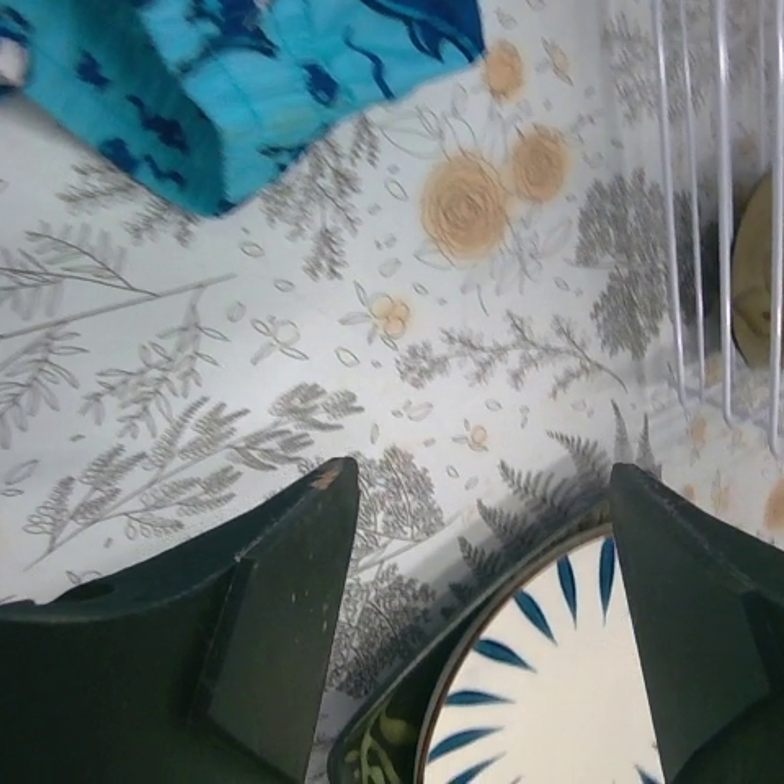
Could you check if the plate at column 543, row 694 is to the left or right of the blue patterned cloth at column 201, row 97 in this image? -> Right.
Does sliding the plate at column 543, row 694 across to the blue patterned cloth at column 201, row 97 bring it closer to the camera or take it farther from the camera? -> Closer.
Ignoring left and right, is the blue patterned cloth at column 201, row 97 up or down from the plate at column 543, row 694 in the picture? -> Up.
